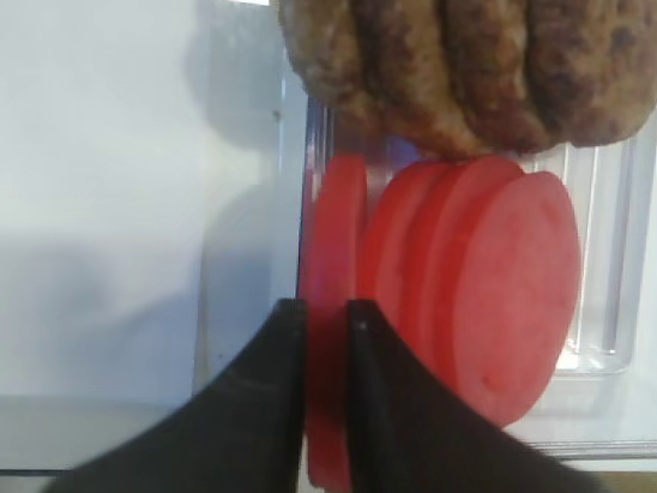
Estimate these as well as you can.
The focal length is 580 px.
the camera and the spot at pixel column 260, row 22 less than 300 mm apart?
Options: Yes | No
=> Yes
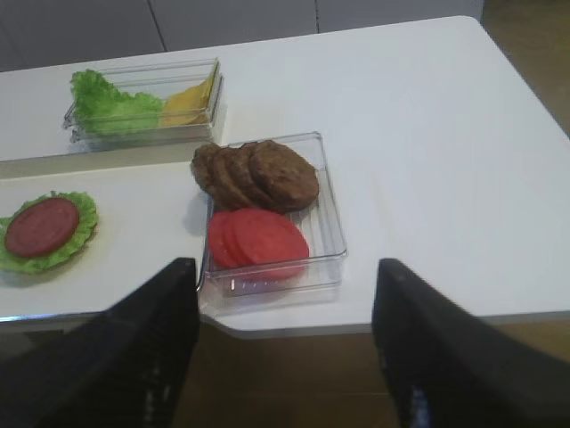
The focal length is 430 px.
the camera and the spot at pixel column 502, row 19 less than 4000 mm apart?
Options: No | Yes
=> Yes
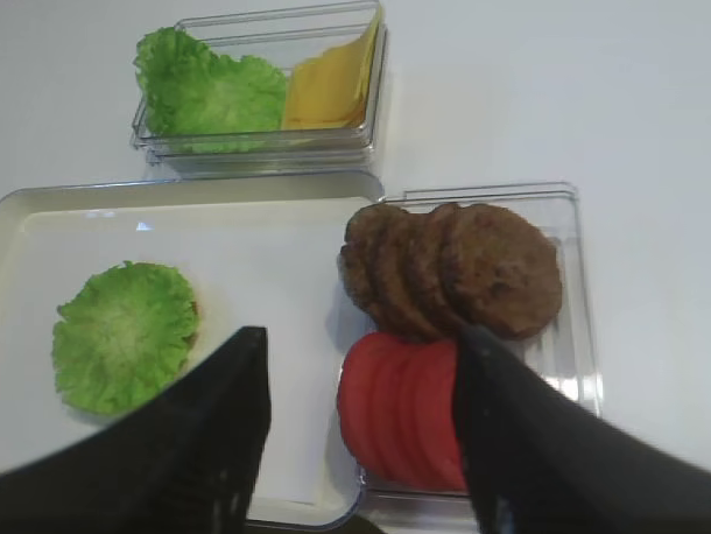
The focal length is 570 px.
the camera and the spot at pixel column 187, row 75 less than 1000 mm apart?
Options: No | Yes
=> Yes
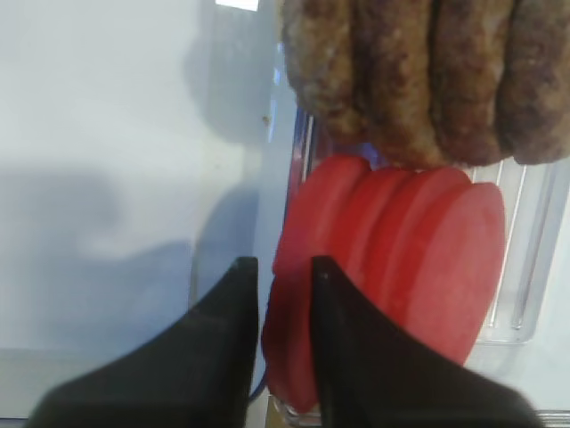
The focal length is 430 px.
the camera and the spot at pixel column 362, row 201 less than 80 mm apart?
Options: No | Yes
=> No
